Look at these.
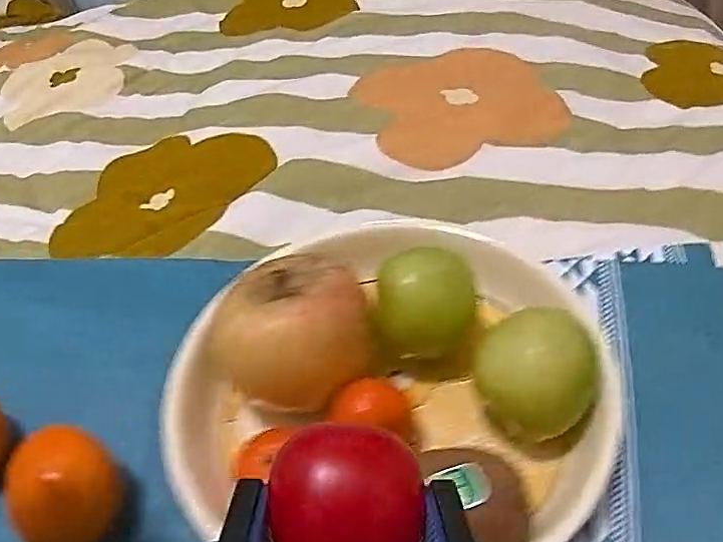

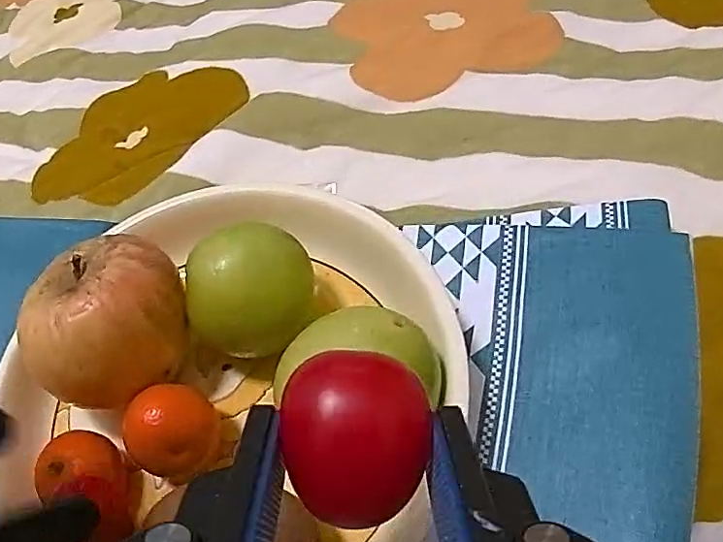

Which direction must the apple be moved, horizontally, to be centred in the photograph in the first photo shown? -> left
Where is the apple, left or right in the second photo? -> left
